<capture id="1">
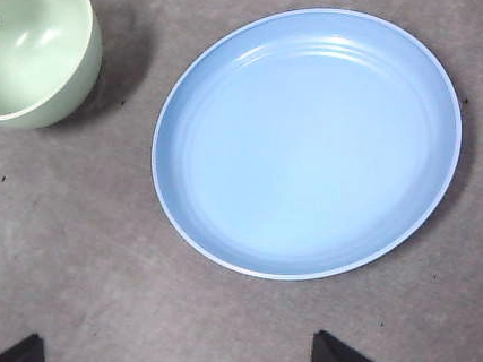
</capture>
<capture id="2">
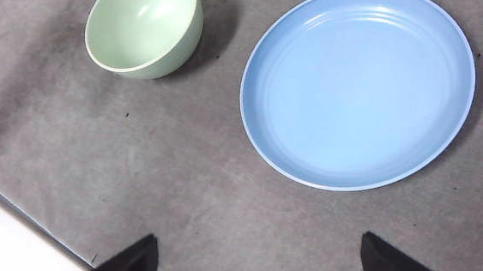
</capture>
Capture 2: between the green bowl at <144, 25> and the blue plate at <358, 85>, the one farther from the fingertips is the green bowl.
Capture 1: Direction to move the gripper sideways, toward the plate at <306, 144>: right.
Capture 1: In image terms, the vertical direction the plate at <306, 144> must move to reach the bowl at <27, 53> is up.
